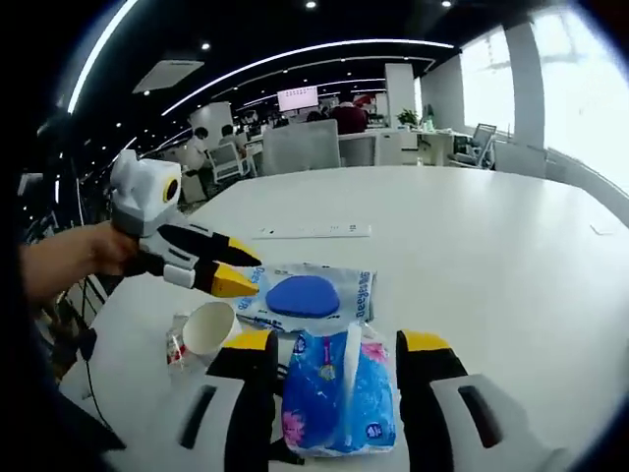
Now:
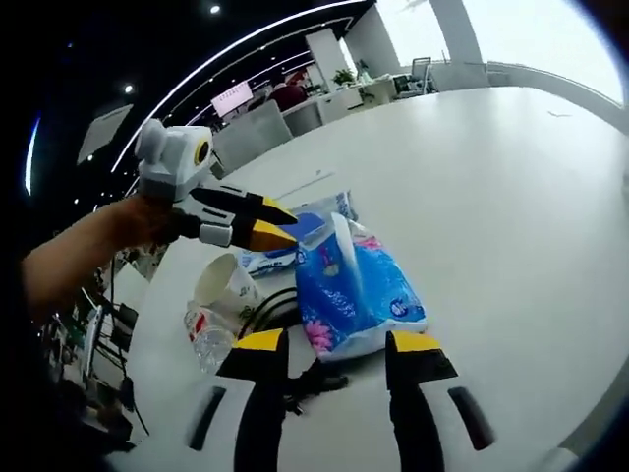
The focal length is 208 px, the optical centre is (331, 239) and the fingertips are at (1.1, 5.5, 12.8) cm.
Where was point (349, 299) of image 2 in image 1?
[334, 408]
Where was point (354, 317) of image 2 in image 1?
[332, 428]
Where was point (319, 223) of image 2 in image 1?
[333, 304]
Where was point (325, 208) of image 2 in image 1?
[345, 283]
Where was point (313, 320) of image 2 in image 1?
[292, 412]
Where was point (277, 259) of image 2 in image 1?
[277, 317]
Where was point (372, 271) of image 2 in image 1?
[365, 391]
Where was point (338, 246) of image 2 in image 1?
[344, 357]
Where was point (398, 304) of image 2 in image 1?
[375, 428]
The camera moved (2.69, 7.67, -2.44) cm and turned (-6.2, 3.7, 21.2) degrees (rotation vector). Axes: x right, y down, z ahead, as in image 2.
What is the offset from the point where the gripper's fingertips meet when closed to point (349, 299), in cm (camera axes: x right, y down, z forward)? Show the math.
Same point in image 1: (334, 408)
Lens distortion: too large to triangulate
Depth by eye ≈ 17.5 cm
Right of the camera ≈ 1.6 cm
Down from the camera ≈ 5.2 cm
From the fingertips = (right, down, depth) − fingertips = (1.6, 5.2, 17.5) − (1.1, 5.5, 12.8) = (0.5, -0.3, 4.7) cm
Between the fingers? no
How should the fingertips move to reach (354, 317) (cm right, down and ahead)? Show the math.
Same point in image 1: (332, 428)
Lens distortion: too large to triangulate
Depth by eye ≈ 16.3 cm
Right of the camera ≈ 1.9 cm
Down from the camera ≈ 6.4 cm
From the fingertips = (right, down, depth) − fingertips = (1.9, 6.4, 16.3) − (1.1, 5.5, 12.8) = (0.8, 0.9, 3.5) cm
Between the fingers? no
